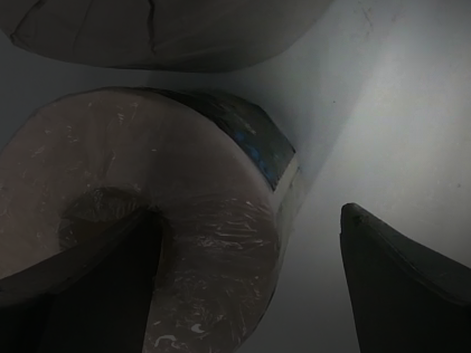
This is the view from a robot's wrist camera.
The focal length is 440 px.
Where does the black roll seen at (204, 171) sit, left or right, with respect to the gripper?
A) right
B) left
B
